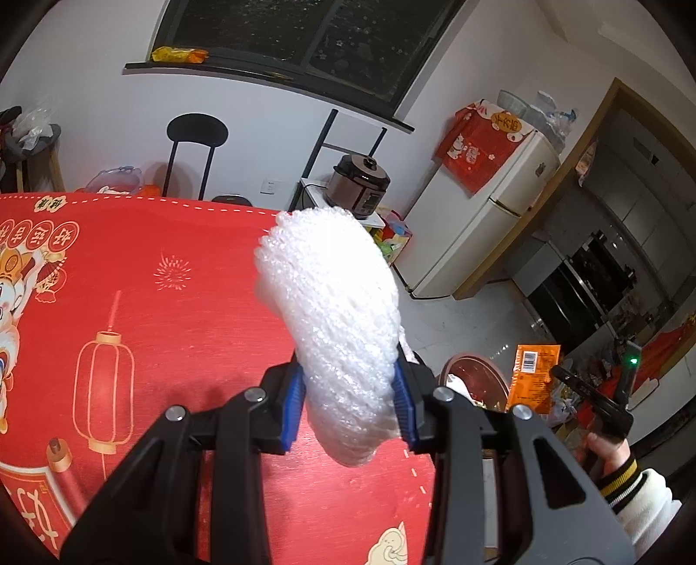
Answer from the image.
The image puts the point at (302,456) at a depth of 26.2 cm.
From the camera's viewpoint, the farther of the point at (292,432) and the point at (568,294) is the point at (568,294).
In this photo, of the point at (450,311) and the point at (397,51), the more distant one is the point at (450,311).
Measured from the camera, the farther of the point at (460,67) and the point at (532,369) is the point at (460,67).
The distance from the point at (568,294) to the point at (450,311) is 176.3 cm.
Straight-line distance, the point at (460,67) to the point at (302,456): 187.0 cm.
